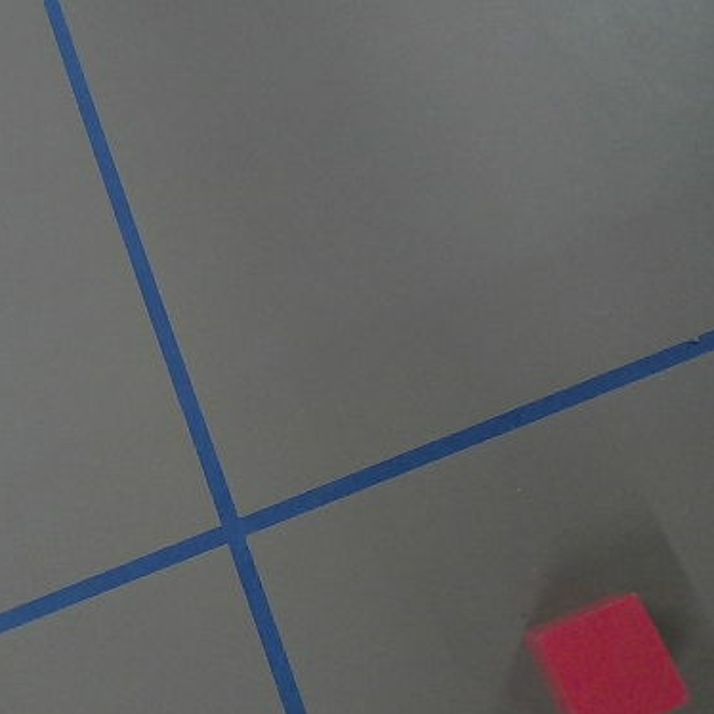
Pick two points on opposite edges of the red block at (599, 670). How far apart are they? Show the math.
True span ~ 5.3 cm
Opposite edges: (554, 693), (662, 640)
Apparent span = sqrt((662 - 554)**2 + (693 - 640)**2) = 120 px
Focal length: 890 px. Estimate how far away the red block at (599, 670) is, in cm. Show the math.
Distance = focal length * true span / apparent span = 890 * 5.3 / 120 = 39.3 cm
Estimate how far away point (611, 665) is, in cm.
38.7
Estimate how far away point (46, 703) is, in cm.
46.4
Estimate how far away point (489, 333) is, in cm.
49.0
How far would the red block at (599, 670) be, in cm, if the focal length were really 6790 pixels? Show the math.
Distance = focal length * true span / apparent span = 6790 * 5.3 / 120 = 299.9 cm
